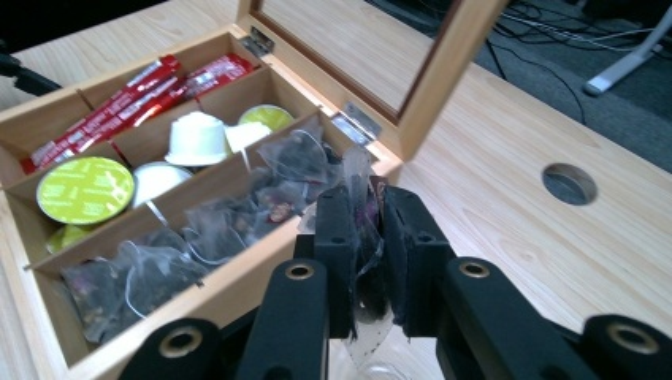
How far off is the lid at pixel <84, 189> from whoever took this picture?
8.9 inches
Tell me if the cup at pixel <197, 148> is wider than 4 inches.
no
